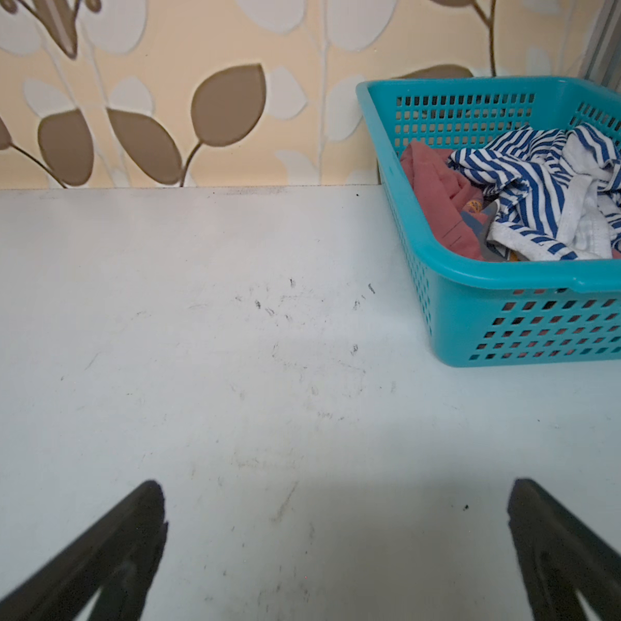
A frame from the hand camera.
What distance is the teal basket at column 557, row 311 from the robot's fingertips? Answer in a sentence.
The Euclidean distance from the gripper fingertips to the teal basket at column 557, row 311 is 158 mm.
